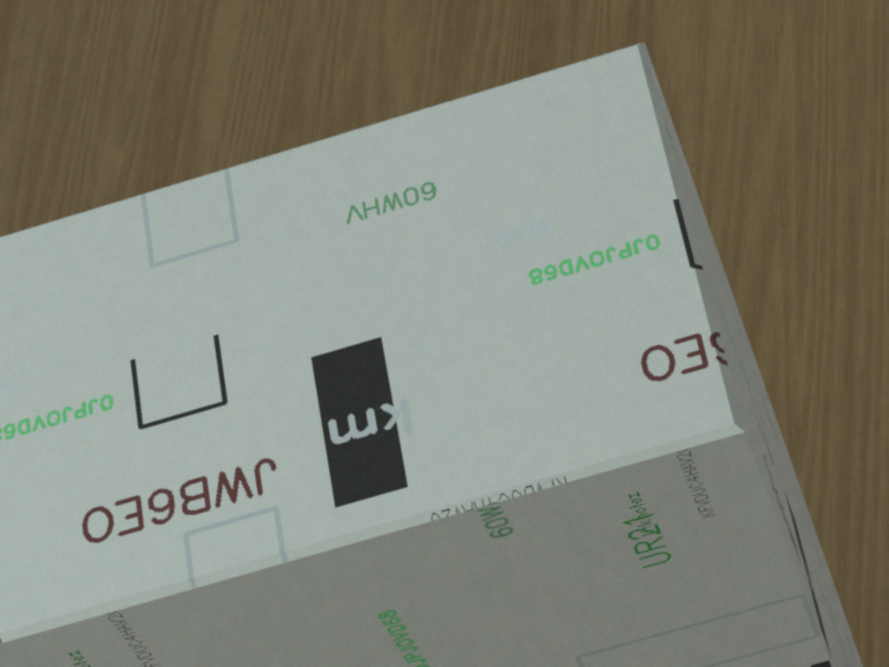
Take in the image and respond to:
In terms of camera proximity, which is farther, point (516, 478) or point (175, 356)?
point (175, 356)

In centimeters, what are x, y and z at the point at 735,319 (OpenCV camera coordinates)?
(3.5, -0.2, 37.0)

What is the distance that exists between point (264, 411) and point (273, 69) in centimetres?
43.7

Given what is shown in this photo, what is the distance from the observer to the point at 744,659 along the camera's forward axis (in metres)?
0.35

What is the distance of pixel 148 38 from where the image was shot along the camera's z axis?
77.4 cm

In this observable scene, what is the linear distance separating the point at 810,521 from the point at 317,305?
0.11 m

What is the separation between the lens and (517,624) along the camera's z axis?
1.098 ft

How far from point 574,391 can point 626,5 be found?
43.0 cm

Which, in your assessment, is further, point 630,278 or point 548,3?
point 548,3

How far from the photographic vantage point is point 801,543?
37.1 centimetres

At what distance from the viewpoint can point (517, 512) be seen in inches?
12.45

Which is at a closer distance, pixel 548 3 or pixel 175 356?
pixel 175 356

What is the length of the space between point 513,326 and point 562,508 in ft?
0.07

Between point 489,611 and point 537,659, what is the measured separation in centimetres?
1.3

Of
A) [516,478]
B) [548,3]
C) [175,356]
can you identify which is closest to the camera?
[516,478]

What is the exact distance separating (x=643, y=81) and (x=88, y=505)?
7.6cm

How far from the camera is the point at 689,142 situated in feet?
2.33

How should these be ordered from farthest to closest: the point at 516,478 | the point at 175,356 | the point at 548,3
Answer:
the point at 548,3 > the point at 175,356 > the point at 516,478

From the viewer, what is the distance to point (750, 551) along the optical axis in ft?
1.08

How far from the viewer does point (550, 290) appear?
326 millimetres

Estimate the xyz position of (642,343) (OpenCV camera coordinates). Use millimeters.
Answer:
(21, 1, 319)

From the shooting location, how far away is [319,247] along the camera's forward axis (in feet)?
1.10

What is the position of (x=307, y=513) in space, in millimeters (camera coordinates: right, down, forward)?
(-14, 19, 319)
